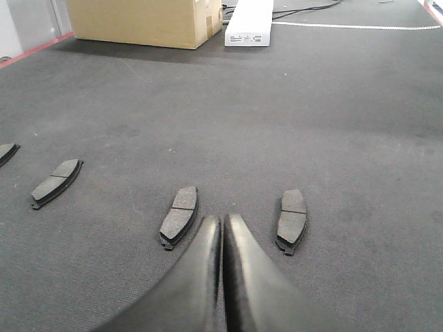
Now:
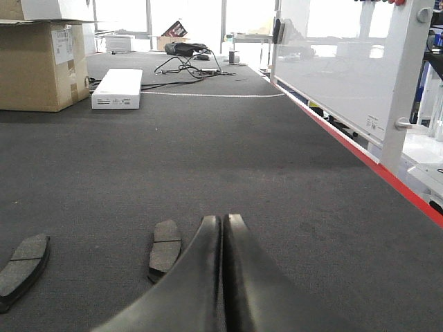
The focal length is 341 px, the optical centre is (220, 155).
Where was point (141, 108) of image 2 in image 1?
[272, 45]
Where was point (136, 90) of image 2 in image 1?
[266, 26]
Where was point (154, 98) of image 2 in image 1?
[285, 31]
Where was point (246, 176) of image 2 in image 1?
[378, 143]
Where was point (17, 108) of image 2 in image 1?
[162, 44]
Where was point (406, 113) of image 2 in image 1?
out of view
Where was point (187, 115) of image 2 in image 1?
[318, 55]
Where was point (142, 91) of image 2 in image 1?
[273, 21]
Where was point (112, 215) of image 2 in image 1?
[245, 174]
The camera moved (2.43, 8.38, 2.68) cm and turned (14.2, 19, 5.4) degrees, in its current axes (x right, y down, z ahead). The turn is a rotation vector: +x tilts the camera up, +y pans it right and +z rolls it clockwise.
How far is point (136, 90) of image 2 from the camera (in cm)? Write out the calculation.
Match in image 1: (266, 26)
Lens distortion: small
Without the rotation = (266, 26) rotated by (-14.2, -19, -5.4) degrees = (144, 117)
Disparity in y = 117 - 90 = 27 px
Pixels from centre = 117 - 155 = -38 px
Depth = (focal length * move down - pixels from centre * move ahead) / disparity = (341 * 8.38 - (-38) * 2.68) / 27 = (2857.58 - (-101.84)) / 27 = 2959.42 / 27 = 109.6 cm
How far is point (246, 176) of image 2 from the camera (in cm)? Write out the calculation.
Match in image 1: (378, 143)
Lens distortion: small
Without the rotation = (378, 143) rotated by (-14.2, -19, -5.4) degrees = (258, 218)
Disparity in y = 218 - 176 = 42 px
Pixels from centre = 218 - 155 = 63 px
Depth = (focal length * move down - pixels from centre * move ahead) / disparity = (341 * 8.38 - 63 * 2.68) / 42 = (2857.58 - 168.84) / 42 = 2688.74 / 42 = 64.0 cm
